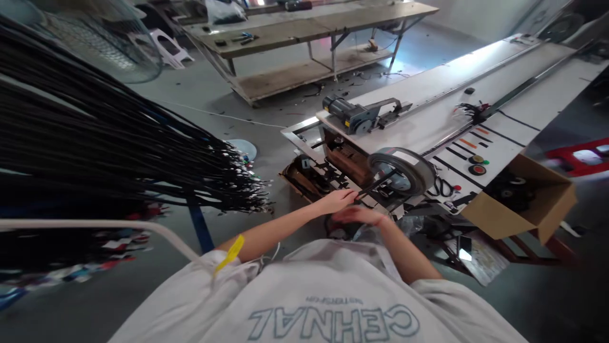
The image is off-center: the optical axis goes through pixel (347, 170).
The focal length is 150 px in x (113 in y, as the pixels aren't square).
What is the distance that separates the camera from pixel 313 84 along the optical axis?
2111 millimetres

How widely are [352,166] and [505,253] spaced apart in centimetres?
131.8

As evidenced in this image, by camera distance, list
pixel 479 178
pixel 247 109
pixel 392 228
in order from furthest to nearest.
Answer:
pixel 247 109, pixel 479 178, pixel 392 228

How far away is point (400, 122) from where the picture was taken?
730 millimetres

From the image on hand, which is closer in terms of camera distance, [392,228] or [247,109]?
[392,228]

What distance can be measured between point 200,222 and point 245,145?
3.534ft

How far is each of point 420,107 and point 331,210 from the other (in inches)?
31.63

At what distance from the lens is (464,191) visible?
0.586 meters

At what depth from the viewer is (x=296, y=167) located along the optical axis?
1065mm

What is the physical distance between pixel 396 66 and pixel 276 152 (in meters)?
2.574

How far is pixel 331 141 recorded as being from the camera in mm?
870

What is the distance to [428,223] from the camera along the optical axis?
1281mm

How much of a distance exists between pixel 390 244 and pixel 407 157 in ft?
0.938

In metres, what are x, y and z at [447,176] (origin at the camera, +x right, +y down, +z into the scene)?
(0.401, 0.034, 0.606)

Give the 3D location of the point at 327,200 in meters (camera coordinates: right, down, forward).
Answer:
(-0.050, 0.100, 0.373)

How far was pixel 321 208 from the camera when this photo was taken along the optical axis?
34.8 cm

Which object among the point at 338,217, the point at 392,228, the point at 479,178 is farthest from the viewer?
the point at 479,178

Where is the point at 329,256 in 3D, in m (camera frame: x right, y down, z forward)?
(-0.046, 0.295, 0.386)

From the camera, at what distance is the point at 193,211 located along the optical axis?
75.5cm

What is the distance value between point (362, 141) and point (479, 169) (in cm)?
51.4

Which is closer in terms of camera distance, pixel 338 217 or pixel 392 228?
pixel 392 228

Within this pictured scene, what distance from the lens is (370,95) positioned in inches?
35.46
